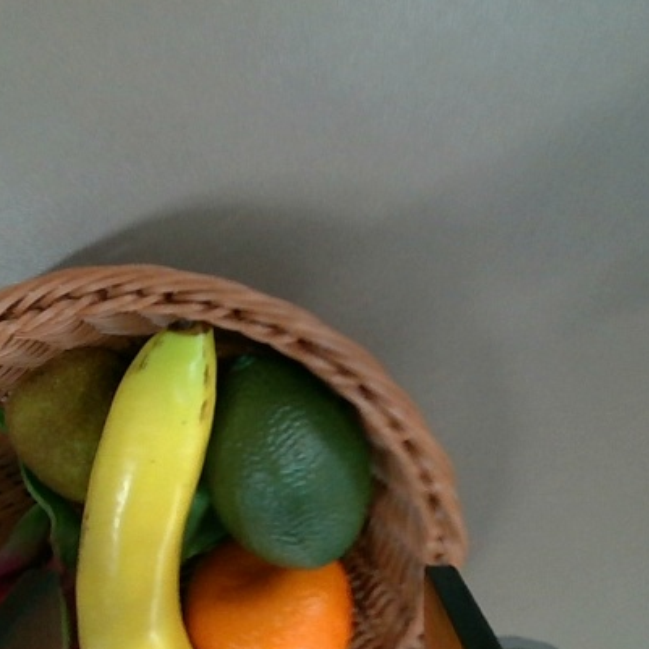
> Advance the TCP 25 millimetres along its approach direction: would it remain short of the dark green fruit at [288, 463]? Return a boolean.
True
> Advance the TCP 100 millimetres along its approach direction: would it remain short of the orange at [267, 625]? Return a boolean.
False
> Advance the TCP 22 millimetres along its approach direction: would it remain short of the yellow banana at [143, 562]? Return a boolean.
True
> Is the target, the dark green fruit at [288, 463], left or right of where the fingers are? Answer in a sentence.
The side of the gripper that the dark green fruit at [288, 463] is on is the right.
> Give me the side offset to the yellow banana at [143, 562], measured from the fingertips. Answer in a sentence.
To line the gripper up with the yellow banana at [143, 562], it needs to move 38 millimetres left.
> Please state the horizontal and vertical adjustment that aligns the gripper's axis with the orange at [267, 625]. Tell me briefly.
Shift 5 millimetres right and 57 millimetres down.
